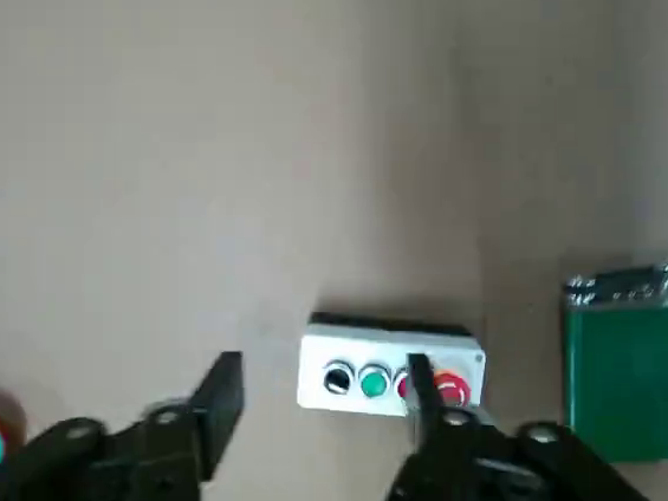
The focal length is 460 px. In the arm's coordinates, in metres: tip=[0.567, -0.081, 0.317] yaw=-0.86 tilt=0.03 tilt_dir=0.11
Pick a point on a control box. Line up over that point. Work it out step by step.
Control box: at (390, 365)
Spot straight below the gripper: (342, 241)
Gap right in the picture ≈ 0.045 m
Gap up in the picture ≈ -0.106 m
Picture right, in the arm's axes = (cos(yaw), sin(yaw)) = (cos(-0.86), sin(-0.86)) = (0.652, -0.758)
Picture up, in the arm's axes = (-sin(yaw), cos(yaw)) = (0.758, 0.652)
Move = gap right × picture right + gap up × picture up = 0.045 × (0.652, -0.758) + (-0.106) × (0.758, 0.652) = (-0.051, -0.103) m
Goal = tip + move = (0.567, -0.081) + (-0.051, -0.103) = (0.516, -0.184) m
Length of the move = √((-0.051)² + (-0.103)²) = 0.115 m
Lined up to begin with (within 0.02 m)? 0.115 ≥ 0.02, so no
